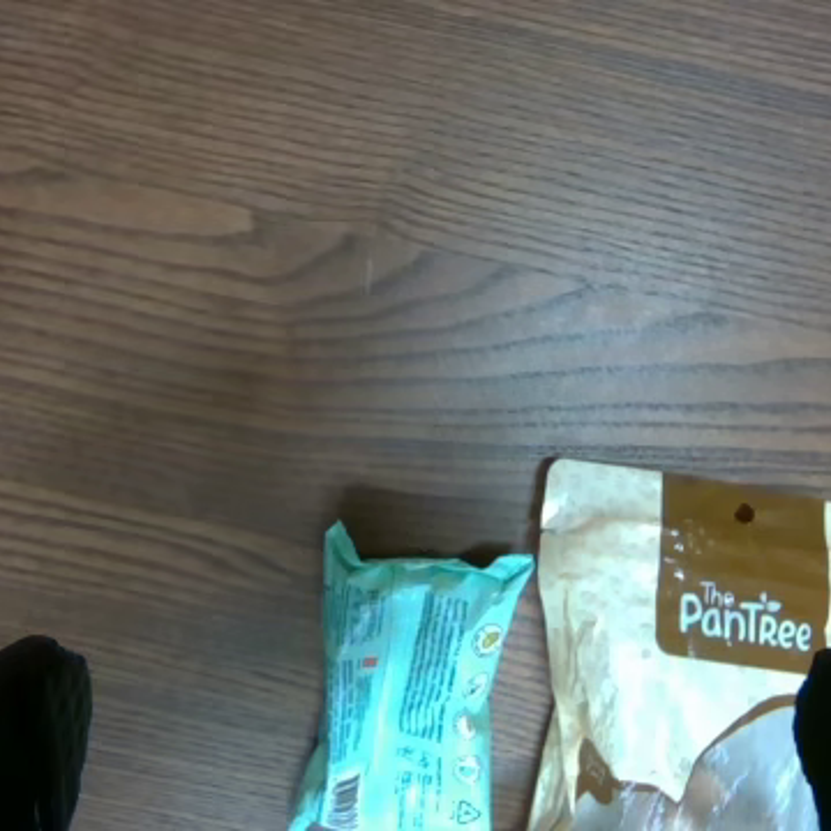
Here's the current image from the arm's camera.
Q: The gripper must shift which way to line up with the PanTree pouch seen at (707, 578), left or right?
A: right
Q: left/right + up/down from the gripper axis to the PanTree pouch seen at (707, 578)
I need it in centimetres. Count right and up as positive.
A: (10.0, -10.2)
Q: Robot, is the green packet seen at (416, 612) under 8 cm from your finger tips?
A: no
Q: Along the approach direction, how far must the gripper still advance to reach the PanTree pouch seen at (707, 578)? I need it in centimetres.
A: 15.0
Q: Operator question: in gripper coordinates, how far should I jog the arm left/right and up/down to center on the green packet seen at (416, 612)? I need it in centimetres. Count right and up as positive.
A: (-0.7, -10.8)
